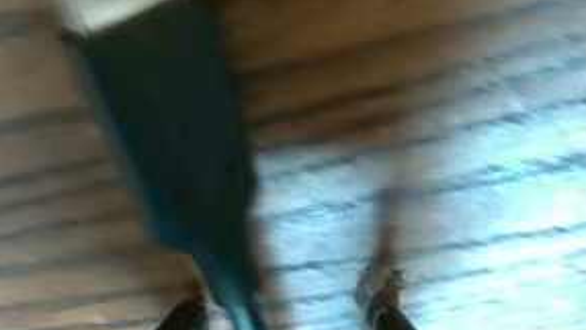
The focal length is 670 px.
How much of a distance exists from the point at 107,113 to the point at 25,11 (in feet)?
0.049

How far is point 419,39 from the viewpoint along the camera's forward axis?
7.2cm

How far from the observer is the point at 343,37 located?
0.236 ft

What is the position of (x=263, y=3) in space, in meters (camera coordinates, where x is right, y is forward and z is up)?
(-0.003, 0.070, 0.017)

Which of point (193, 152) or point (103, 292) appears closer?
point (193, 152)

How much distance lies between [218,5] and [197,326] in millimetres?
44

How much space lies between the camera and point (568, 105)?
0.075 m

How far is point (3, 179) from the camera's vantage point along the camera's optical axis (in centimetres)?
8.6

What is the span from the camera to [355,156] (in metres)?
0.081

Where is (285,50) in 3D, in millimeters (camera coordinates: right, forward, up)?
(-1, 73, 13)

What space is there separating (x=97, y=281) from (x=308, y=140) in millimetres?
38

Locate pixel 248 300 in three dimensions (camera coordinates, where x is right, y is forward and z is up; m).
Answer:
(-0.006, 0.093, -0.018)

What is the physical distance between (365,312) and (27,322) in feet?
0.164

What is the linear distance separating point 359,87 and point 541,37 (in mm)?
20

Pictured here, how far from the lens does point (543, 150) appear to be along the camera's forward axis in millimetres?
79

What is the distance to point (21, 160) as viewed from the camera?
0.084 metres

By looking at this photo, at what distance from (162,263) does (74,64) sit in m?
0.033

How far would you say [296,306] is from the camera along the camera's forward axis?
9.6cm

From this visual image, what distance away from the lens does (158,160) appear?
2.94 inches

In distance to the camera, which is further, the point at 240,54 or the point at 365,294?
the point at 365,294
